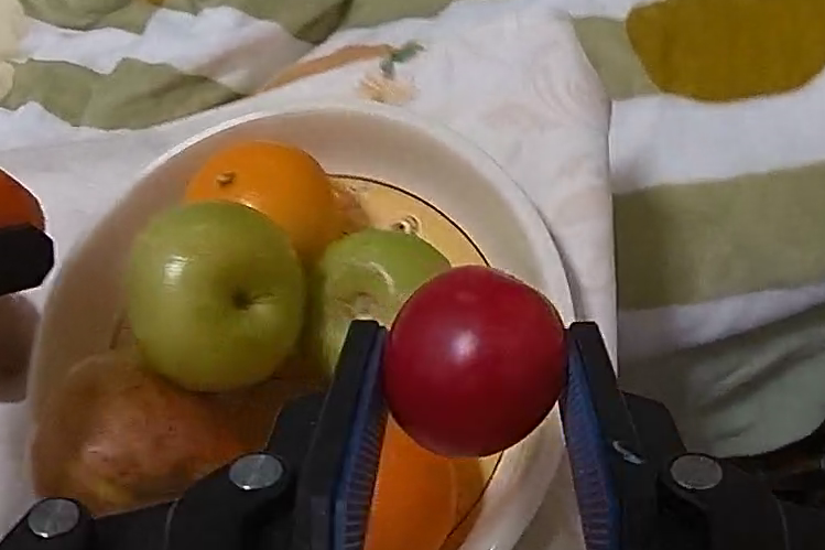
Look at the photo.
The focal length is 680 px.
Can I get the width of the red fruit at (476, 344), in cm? 3.0 cm
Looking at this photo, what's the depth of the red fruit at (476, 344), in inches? 4.1 in
